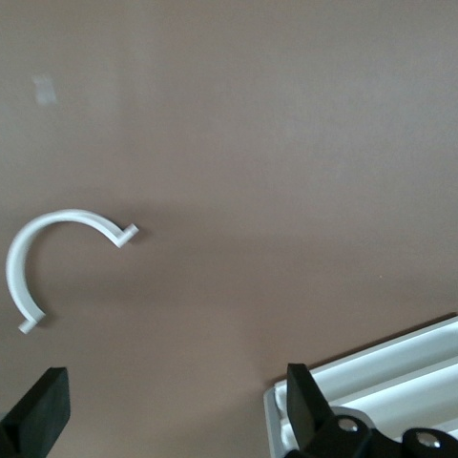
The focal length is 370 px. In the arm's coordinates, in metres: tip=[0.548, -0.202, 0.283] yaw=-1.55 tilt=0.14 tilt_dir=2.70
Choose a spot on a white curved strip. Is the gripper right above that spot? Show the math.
White curved strip: at (16, 257)
Going straight down, the gripper lands at: (210, 233)
Error right in the image ≈ -0.237 m
Error up in the image ≈ -0.025 m
Image right, in the arm's axes = (cos(yaw), sin(yaw)) = (cos(-1.55), sin(-1.55)) = (0.021, -1.000)
Image up, in the arm's axes = (-sin(yaw), cos(yaw)) = (1.000, 0.021)
Move = error right × image right + error up × image up = -0.237 × (0.021, -1.000) + (-0.025) × (1.000, 0.021) = (-0.030, 0.236) m
Target = tip + move = (0.548, -0.202) + (-0.030, 0.236) = (0.518, 0.034) m
Distance to move = √((-0.030)² + 0.236²) = 0.238 m
Lined up (within 0.02 m)? 0.238 ≥ 0.02, so no
